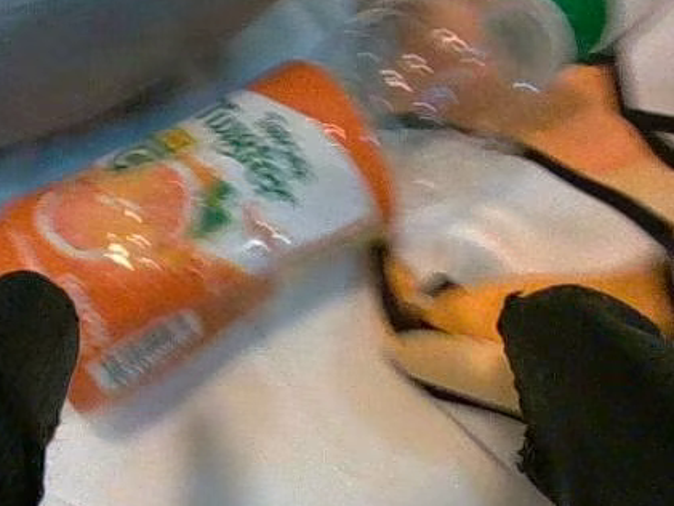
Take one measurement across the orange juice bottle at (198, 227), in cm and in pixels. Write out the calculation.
Physical size ≈ 4.6 cm
Endpoints: (145, 141), (248, 309)
Size in the image = sqrt((248 - 145)^2 + (309 - 141)^2) = 197 px
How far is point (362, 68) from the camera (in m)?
0.17
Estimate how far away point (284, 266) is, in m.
0.14
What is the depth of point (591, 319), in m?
0.08
